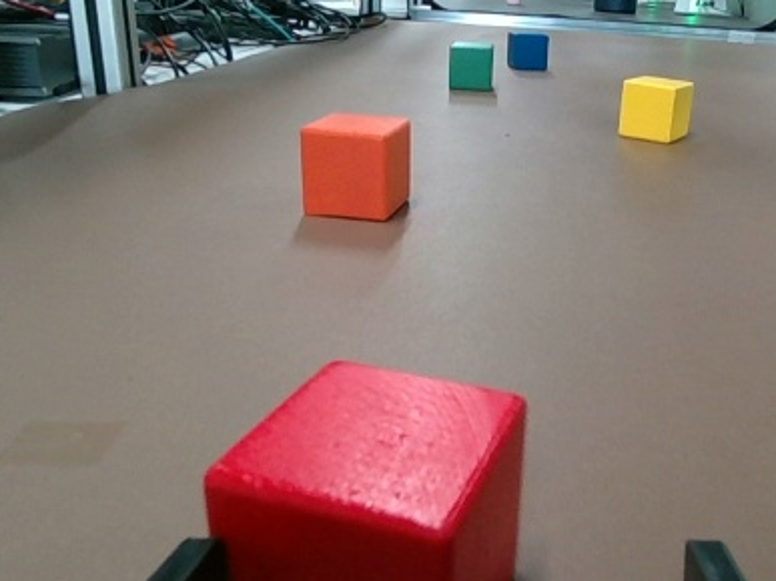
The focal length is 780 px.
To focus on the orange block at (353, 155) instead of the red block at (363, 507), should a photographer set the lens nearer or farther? farther
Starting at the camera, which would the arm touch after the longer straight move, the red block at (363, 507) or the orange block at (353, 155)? the orange block
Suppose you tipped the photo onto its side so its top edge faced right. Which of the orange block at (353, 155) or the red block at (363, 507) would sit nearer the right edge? the orange block
